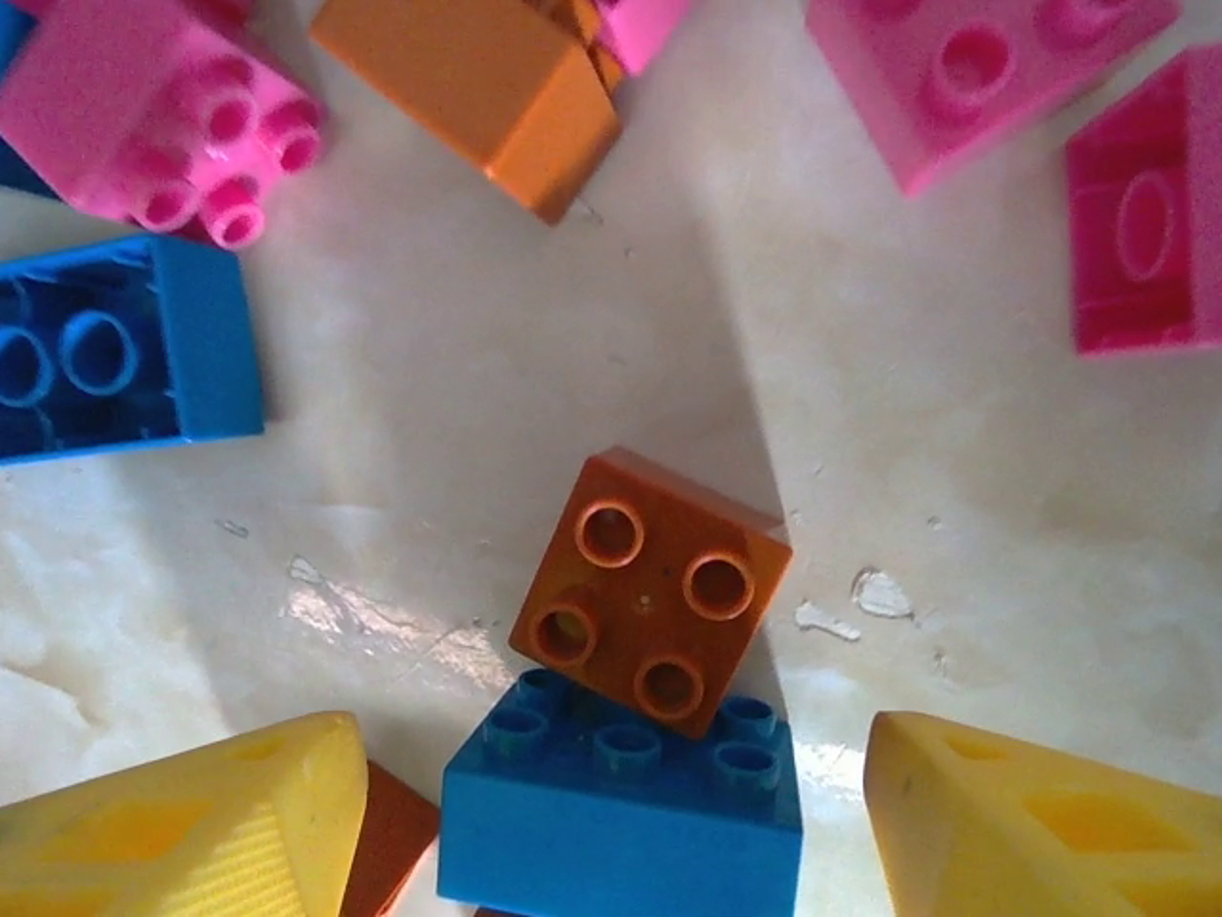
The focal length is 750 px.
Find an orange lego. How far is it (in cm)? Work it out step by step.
Location: (659, 574)
Edge pixels: (552, 540), (751, 637)
Span in the image = sqrt((751 - 552)^2 + (637 - 540)^2) = 221 px
Actual span ≈ 3.1 cm
Depth = focal length * actual span / span in the image = 750 * 3.1 / 221 = 10.5 cm
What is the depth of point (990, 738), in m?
0.081
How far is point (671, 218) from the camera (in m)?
0.119
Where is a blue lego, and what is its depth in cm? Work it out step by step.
Location: (583, 810)
Edge pixels: (444, 787), (799, 806)
Span in the image = sqrt((799 - 444)^2 + (806 - 787)^2) = 356 px
Actual span ≈ 4.6 cm
Depth = focal length * actual span / span in the image = 750 * 4.6 / 356 = 9.7 cm
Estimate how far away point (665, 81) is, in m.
0.117
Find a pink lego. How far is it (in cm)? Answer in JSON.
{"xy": [940, 75], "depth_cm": 8.8}
